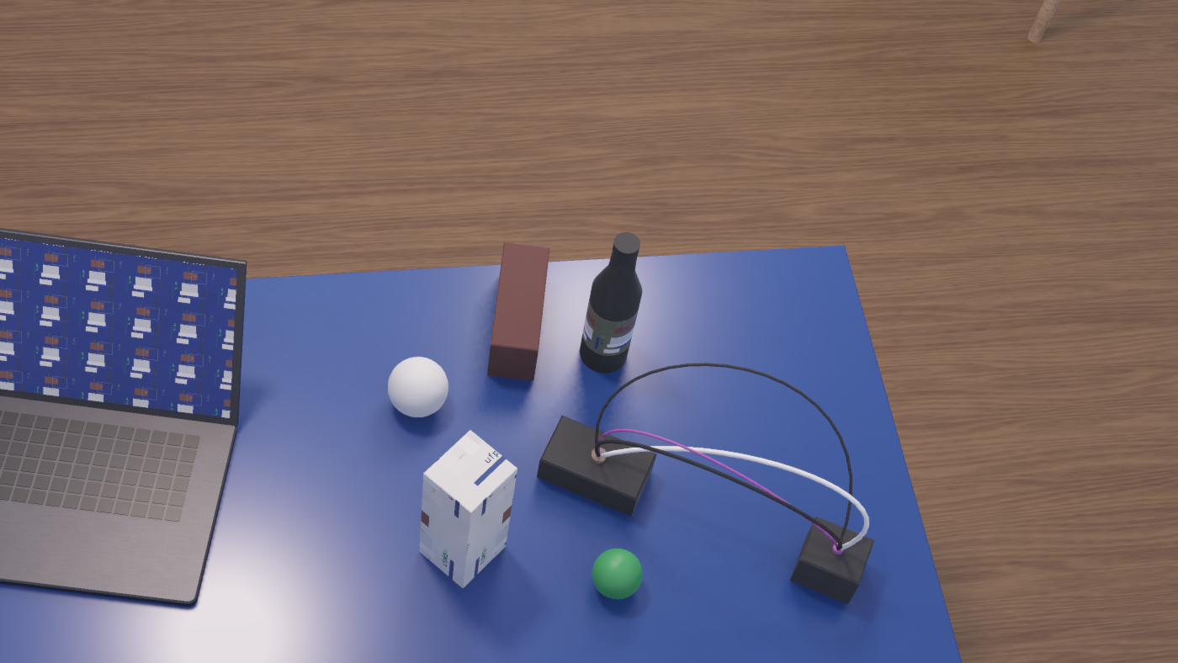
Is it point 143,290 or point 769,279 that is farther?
point 769,279

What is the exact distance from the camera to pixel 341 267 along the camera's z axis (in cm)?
293.7

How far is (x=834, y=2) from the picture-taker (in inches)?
135.38

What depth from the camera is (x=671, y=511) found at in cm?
194.7

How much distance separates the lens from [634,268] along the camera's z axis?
1894 mm

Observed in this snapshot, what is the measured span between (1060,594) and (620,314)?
3.883ft

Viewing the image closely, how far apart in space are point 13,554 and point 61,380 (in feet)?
0.69

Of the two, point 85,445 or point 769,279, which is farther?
point 769,279

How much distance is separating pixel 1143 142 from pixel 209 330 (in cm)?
214.1

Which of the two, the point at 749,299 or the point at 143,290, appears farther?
the point at 749,299

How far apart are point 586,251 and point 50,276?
131.0 cm

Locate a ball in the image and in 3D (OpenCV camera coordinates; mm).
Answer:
(417, 387), at (-199, 65, 1924)

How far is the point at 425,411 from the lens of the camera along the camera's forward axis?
1.94m

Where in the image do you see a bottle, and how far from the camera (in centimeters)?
(612, 309), 192.6 centimeters

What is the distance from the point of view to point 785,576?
191.6cm

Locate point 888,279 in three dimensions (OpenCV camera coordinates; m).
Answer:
(0.552, -0.096, 3.056)

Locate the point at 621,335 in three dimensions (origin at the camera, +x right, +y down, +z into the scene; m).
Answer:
(0.039, 0.005, 1.975)

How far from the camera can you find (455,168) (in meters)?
3.09

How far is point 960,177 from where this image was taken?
10.536 feet
